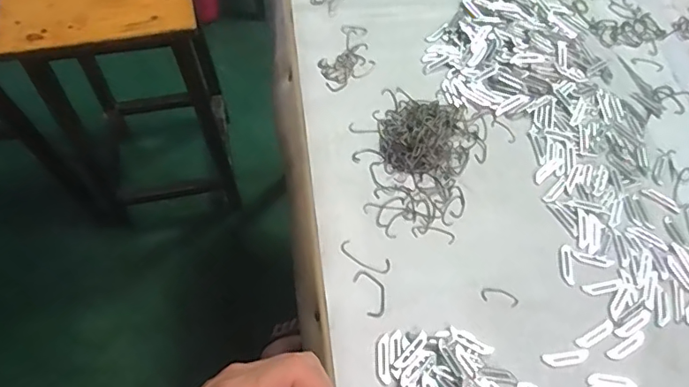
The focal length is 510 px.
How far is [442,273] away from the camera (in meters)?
0.48

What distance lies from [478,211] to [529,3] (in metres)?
0.31

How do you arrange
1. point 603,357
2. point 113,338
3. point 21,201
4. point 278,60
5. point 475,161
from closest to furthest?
1. point 603,357
2. point 475,161
3. point 278,60
4. point 113,338
5. point 21,201

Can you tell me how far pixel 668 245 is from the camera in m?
0.51

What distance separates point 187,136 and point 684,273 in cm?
126.9

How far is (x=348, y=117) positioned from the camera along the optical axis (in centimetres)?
55.5

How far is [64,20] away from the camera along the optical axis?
816 millimetres

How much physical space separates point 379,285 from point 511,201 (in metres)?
0.17

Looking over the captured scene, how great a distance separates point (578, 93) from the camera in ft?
1.92

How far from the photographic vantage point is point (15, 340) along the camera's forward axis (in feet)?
3.98

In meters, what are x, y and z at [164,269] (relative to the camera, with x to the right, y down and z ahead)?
(-0.457, 0.194, 1.294)

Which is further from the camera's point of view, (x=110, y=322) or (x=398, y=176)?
(x=110, y=322)

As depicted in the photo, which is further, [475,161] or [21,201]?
[21,201]

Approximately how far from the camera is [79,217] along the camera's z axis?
1462 mm

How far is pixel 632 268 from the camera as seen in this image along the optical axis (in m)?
0.49

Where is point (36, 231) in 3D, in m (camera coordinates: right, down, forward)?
(-0.854, 0.104, 1.412)

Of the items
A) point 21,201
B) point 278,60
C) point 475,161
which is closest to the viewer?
point 475,161

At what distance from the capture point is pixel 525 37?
23.76 inches

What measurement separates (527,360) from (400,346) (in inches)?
4.44

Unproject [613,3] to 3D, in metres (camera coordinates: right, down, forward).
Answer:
(0.351, -0.248, 0.664)

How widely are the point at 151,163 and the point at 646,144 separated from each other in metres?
1.27

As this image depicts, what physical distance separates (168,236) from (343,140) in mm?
899

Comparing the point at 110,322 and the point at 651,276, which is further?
the point at 110,322
